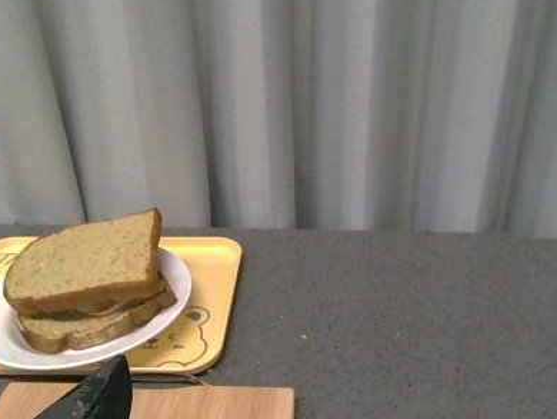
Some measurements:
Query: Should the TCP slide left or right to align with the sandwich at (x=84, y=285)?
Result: left
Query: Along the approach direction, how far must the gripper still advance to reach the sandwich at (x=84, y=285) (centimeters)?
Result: 32.9
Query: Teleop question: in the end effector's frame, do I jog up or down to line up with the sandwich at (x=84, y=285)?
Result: down
